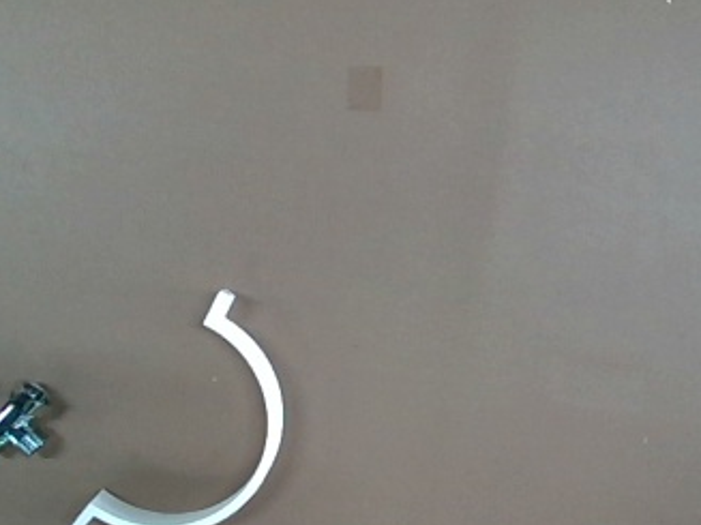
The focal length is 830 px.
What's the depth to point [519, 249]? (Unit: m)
about 0.572 meters

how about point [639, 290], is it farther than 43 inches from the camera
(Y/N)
N

